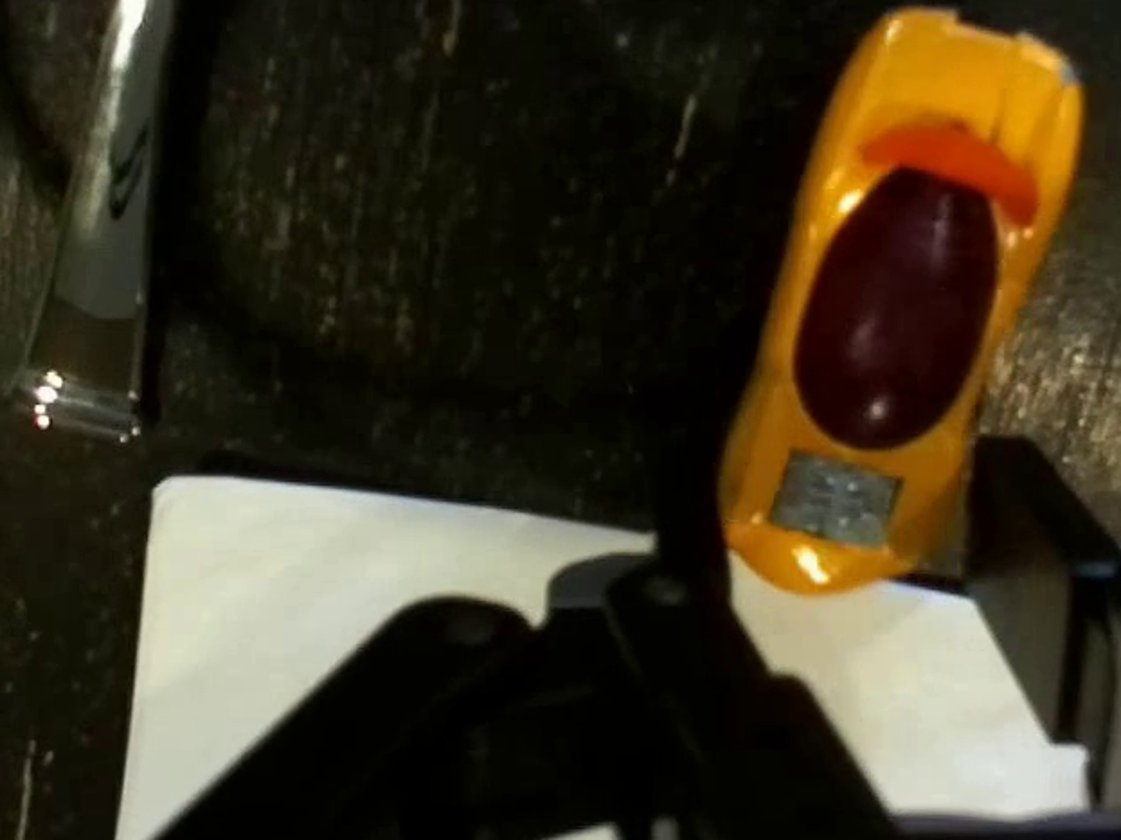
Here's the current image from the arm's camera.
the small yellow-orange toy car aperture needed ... 0.026 m.
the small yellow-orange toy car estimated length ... 0.066 m.
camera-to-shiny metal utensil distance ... 0.163 m.
